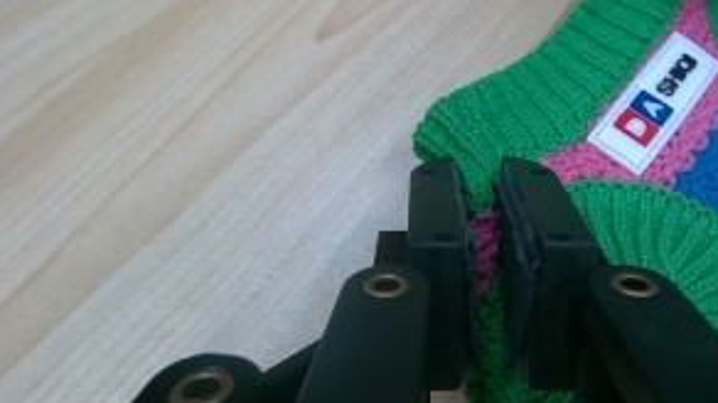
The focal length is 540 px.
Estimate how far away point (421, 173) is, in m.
0.100
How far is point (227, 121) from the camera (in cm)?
13.0
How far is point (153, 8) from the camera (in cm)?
14.4
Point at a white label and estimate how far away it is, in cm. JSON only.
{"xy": [640, 119], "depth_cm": 11.2}
